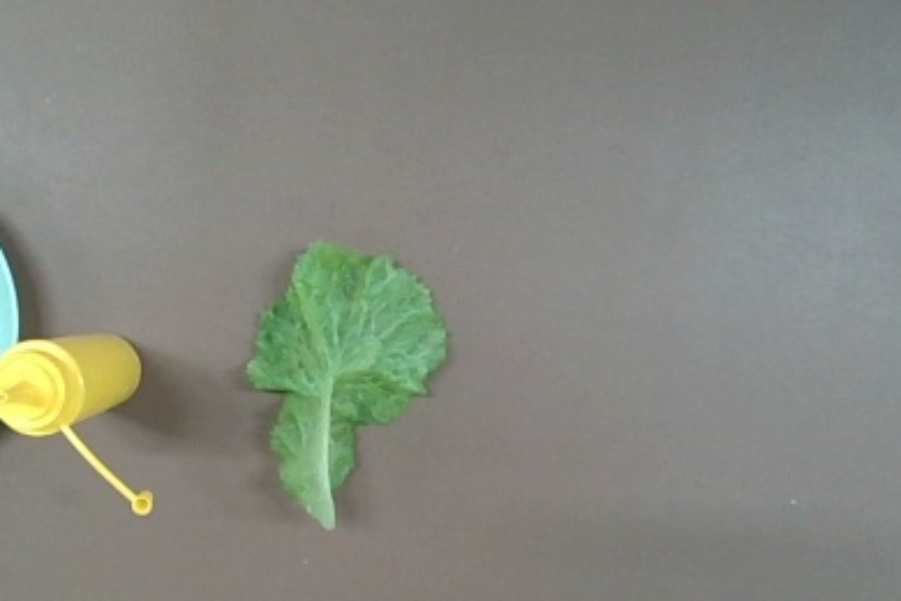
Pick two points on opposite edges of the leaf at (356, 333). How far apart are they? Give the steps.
True span ~ 13.8 cm
Opposite edges: (275, 452), (401, 269)
Span in pixels = sqrt((401 - 275)**2 + (452 - 269)**2) = 222 px
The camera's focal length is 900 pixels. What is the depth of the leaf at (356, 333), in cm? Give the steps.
Depth = focal length * true span / span in pixels = 900 * 13.8 / 222 = 55.9 cm
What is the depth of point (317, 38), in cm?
55.2
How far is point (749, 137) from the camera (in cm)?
55.4
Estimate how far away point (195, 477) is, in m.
0.585
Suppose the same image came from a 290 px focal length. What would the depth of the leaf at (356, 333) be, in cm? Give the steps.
Depth = focal length * true span / span in pixels = 290 * 13.8 / 222 = 18.0 cm
